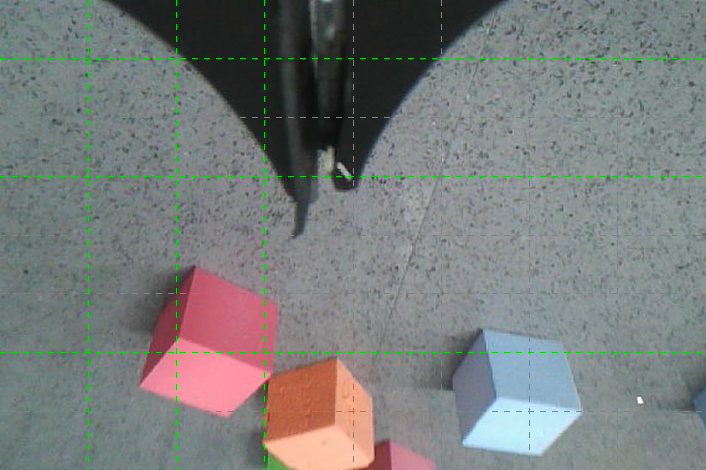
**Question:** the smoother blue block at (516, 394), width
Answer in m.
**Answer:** Looks like 0.092 metres.

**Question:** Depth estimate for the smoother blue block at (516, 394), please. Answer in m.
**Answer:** Roughly 0.393 metres from the viewpoint.

